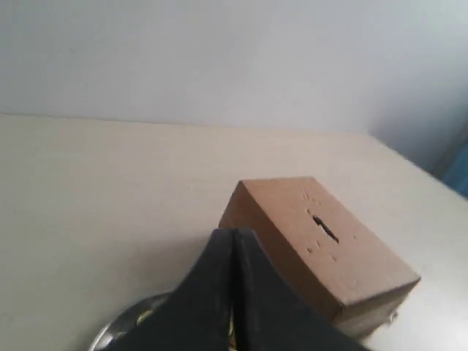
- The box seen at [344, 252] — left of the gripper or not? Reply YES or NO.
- NO
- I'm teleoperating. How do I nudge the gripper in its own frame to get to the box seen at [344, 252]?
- 11.7 cm to the right; 15.7 cm down; 22.6 cm forward
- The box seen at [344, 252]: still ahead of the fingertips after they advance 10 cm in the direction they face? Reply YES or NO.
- YES
